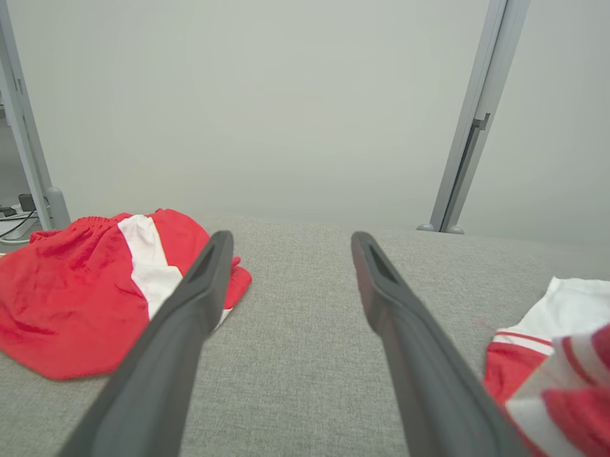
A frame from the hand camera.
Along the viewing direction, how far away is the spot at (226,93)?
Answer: 63.3 centimeters
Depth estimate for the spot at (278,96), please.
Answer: 62.8 centimeters
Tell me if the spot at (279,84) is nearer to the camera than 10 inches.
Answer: no
